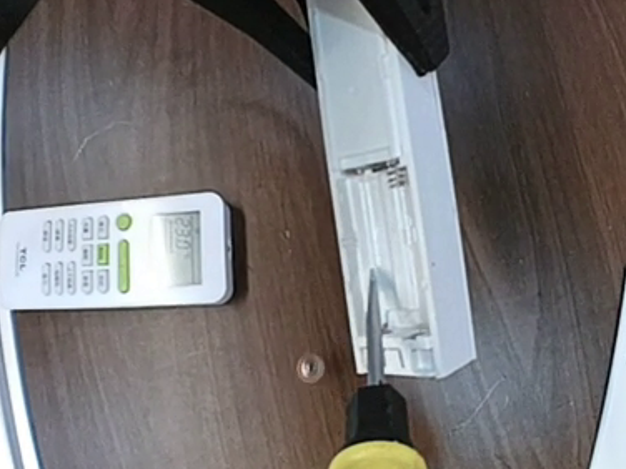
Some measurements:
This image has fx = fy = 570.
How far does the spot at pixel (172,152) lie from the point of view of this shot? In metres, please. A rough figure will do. 0.30 m
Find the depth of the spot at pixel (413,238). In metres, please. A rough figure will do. 0.15 m
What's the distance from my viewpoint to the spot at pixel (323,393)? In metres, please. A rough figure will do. 0.27 m
